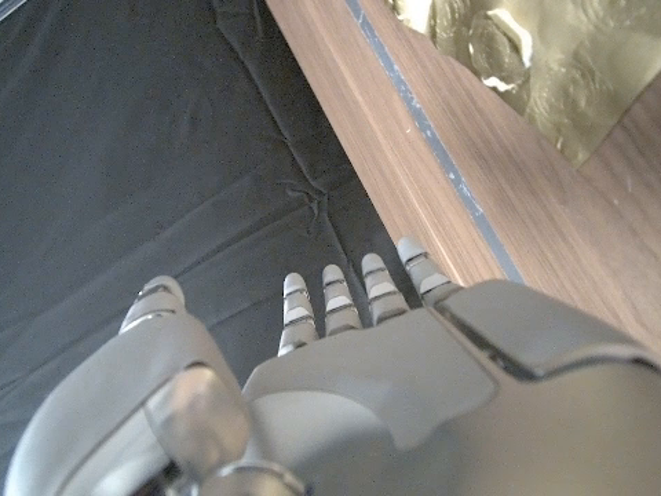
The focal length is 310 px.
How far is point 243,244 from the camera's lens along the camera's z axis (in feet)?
1.670

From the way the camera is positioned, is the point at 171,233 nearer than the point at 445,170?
No

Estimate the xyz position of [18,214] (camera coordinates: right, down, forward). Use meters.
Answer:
(-0.599, -0.060, 0.526)

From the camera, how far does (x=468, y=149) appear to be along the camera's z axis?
0.217 m

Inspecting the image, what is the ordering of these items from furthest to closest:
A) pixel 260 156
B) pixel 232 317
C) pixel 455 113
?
pixel 260 156 → pixel 232 317 → pixel 455 113

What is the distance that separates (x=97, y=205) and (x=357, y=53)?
520 millimetres

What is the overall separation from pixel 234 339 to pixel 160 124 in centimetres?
40.5

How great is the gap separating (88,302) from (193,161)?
0.289 metres

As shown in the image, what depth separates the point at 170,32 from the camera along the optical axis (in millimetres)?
620

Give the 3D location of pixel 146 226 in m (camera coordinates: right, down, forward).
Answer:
(-0.329, -0.035, 0.513)

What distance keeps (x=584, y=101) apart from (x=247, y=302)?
0.446 meters

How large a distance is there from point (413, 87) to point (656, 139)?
14.8cm

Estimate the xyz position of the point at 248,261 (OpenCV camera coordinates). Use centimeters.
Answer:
(-14.0, 2.1, 50.3)

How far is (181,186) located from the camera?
532 mm

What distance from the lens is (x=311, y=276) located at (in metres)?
0.504

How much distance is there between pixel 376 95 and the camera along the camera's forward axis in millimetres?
300

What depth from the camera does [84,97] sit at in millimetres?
589

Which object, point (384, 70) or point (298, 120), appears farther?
point (298, 120)

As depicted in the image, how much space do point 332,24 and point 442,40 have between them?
167mm

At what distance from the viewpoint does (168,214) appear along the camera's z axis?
519mm

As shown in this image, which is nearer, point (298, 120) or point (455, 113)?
point (455, 113)

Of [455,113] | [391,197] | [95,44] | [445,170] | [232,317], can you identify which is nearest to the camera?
[455,113]

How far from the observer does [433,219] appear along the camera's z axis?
1.041 ft
